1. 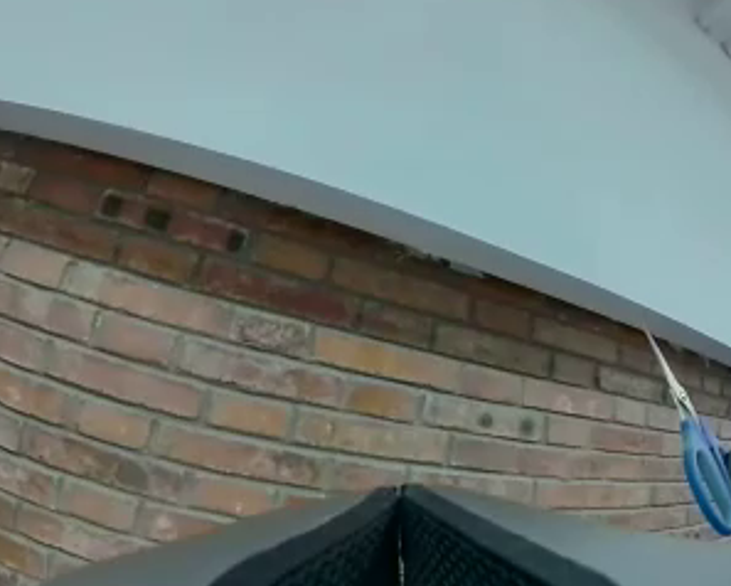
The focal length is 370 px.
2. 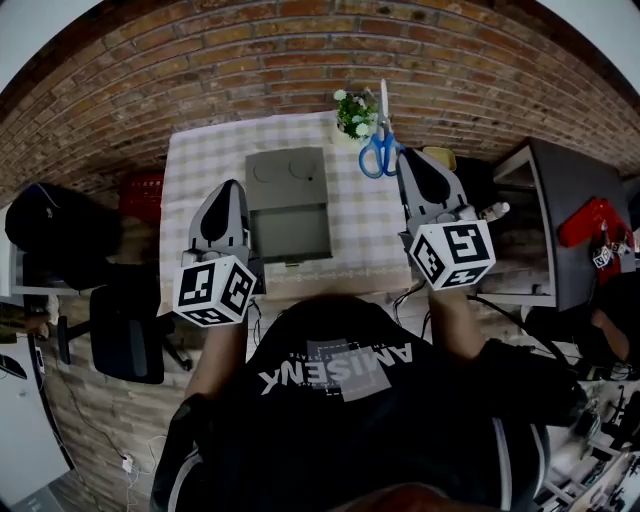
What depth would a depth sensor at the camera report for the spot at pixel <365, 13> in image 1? Approx. 50 cm
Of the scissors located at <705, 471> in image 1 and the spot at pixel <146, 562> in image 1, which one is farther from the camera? The scissors located at <705, 471> in image 1
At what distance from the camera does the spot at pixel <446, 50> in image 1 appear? Approx. 52 cm
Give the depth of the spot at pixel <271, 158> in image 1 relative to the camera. Approx. 42 cm
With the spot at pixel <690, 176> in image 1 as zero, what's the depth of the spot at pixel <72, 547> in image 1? Approx. -29 cm
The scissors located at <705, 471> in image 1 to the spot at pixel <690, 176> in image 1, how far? Approx. 84 cm
